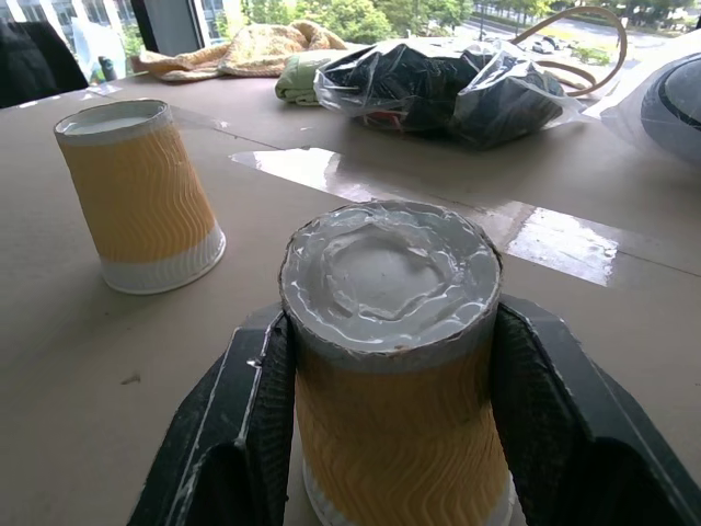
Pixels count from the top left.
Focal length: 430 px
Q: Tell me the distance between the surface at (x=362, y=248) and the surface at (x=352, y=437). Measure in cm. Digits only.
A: 4.1
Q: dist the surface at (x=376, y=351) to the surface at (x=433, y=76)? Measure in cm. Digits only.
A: 29.6
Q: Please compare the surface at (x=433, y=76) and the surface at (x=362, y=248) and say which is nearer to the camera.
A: surface at (x=362, y=248)
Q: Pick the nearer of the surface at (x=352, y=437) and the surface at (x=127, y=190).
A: surface at (x=352, y=437)
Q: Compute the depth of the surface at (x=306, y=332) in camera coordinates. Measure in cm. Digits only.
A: 8.4
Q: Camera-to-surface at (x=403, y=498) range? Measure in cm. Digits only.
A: 9.4
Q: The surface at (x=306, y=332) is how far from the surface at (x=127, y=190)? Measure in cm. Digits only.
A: 15.3
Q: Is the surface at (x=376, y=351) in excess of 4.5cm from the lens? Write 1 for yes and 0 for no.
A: 1
